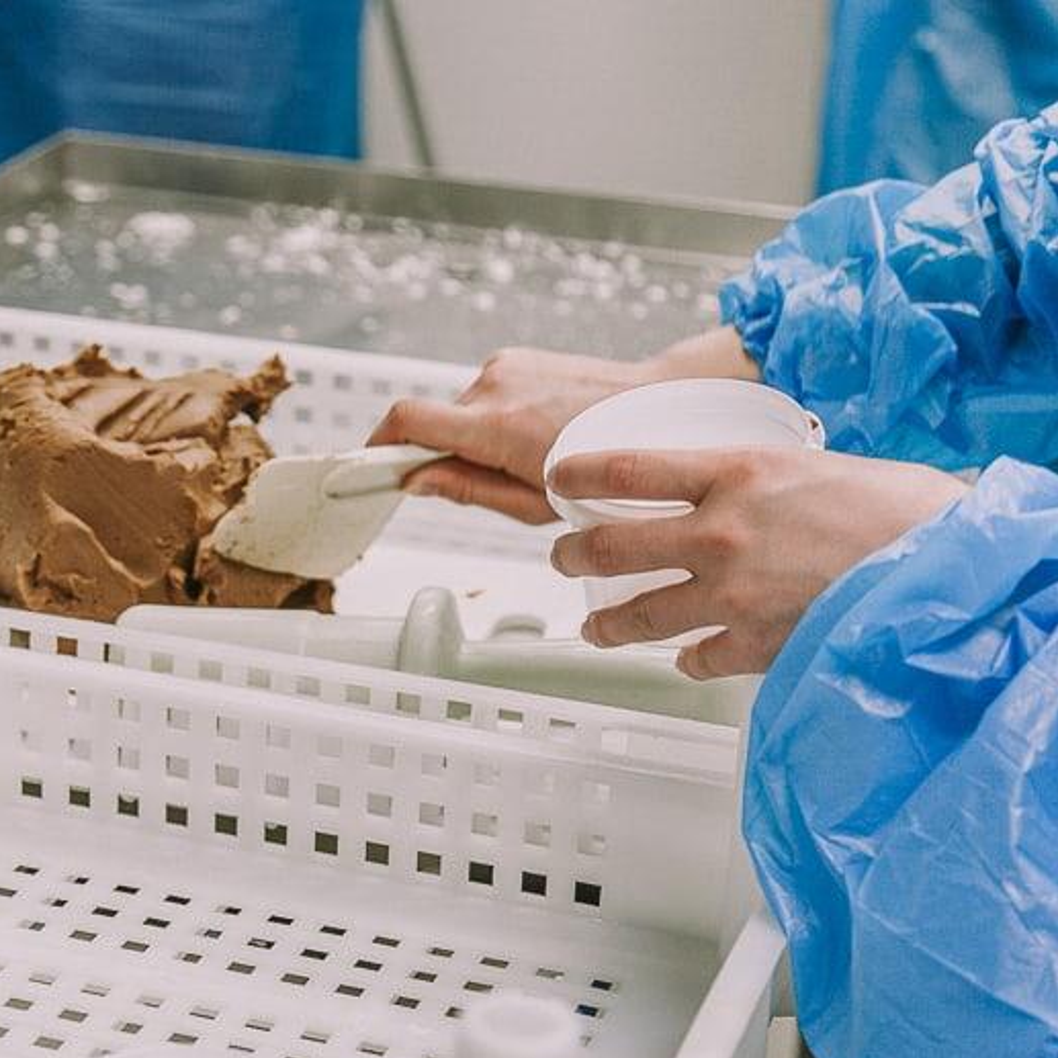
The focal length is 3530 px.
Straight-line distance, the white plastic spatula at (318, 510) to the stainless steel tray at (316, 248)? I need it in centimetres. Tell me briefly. roughly 72 cm
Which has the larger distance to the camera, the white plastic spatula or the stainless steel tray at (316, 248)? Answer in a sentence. The more distant is the stainless steel tray.
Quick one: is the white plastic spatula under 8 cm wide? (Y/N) Y.
